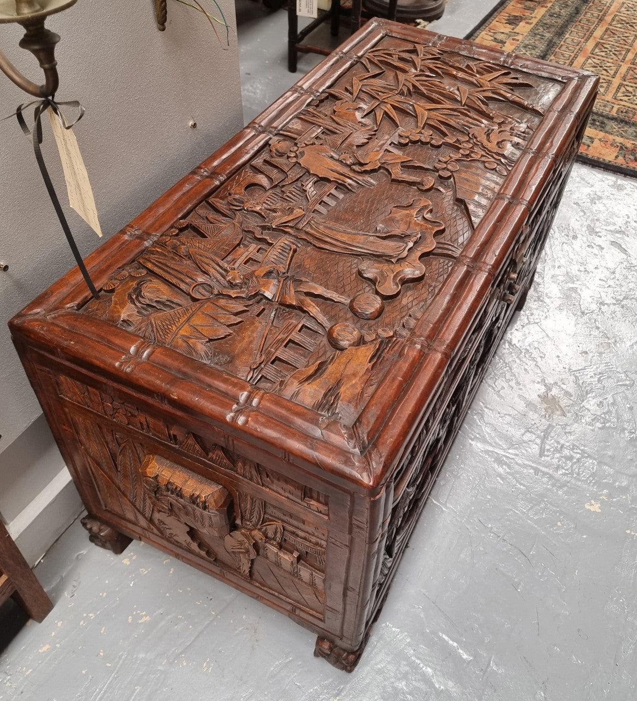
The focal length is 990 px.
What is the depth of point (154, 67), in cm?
125.5
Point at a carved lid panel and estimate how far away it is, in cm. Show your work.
Position in the image: (334, 225)
Endpoints: (187, 355), (520, 72)
Size in the image = sqrt((520 - 187)^2 + (355 - 72)^2) = 437 px
Real size ≈ 53.1 cm
Depth = focal length * real size / size in the image = 990 * 53.1 / 437 = 120.3 cm
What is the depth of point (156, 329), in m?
1.071
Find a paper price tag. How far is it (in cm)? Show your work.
Position in the image: (75, 173)
Endpoints: (50, 107), (97, 235)
Size in the image = sqrt((97 - 50)^2 + (235 - 107)^2) = 136 px
Real size ≈ 13.7 cm
Depth = focal length * real size / size in the image = 990 * 13.7 / 136 = 99.7 cm
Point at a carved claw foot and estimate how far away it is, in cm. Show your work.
Position in the image: (105, 535)
Endpoints: (82, 519), (125, 549)
Size in the image = sqrt((125 - 82)^2 + (549 - 519)^2) = 52 px
Real size ≈ 7.0 cm
Depth = focal length * real size / size in the image = 990 * 7.0 / 52 = 133.3 cm
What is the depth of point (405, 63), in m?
1.496
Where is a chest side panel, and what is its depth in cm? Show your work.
Position in the image: (202, 498)
Endpoints: (38, 382), (343, 584)
Size in the image = sqrt((343 - 38)^2 + (584 - 382)^2) = 366 px
Real size ≈ 41.4 cm
Depth = focal length * real size / size in the image = 990 * 41.4 / 366 = 112.0 cm
